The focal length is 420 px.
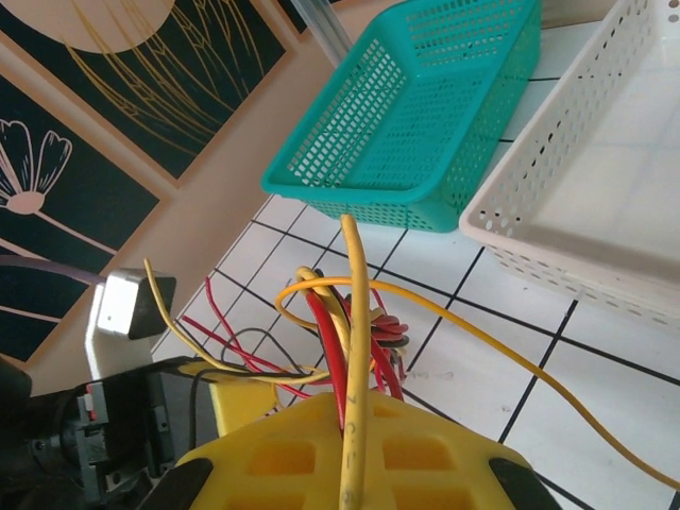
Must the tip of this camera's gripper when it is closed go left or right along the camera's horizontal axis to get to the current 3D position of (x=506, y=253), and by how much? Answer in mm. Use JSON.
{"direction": "right", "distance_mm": 133}

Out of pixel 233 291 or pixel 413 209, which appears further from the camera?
pixel 233 291

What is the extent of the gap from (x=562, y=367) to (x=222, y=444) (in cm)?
31.6

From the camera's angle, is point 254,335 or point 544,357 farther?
point 254,335

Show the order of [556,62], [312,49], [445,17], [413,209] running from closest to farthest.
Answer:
[413,209], [556,62], [445,17], [312,49]

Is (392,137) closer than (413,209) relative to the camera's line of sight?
No

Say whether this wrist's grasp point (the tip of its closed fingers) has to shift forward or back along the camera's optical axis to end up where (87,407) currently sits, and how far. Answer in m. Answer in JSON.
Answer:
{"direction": "forward", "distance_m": 0.141}

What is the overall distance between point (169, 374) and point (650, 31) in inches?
21.35

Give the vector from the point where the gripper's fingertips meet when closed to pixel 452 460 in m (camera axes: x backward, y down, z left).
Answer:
(0.028, -0.003, -0.015)

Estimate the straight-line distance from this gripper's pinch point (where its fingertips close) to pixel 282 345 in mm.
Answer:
414

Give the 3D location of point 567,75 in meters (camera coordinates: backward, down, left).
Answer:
(-0.366, -0.162, -0.201)

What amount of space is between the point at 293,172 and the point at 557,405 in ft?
1.291

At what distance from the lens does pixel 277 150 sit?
2.582ft

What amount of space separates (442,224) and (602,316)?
0.548 feet

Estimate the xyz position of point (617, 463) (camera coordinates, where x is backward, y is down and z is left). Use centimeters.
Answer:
(-26.7, 13.1, -17.9)

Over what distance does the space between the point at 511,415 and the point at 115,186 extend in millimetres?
610

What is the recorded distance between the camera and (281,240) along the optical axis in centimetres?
62.0

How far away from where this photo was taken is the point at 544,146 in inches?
14.72

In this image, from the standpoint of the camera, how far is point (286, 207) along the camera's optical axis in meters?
0.663

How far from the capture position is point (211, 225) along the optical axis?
73.8cm

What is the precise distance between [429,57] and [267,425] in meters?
0.659

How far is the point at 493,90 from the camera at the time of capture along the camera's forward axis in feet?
1.333

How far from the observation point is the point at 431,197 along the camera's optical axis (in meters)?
0.380

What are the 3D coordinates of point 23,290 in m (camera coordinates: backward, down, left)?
(-0.586, 0.044, 0.445)

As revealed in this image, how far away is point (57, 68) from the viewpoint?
0.554 m

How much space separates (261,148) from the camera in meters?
0.768

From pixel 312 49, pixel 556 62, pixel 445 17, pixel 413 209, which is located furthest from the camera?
pixel 312 49
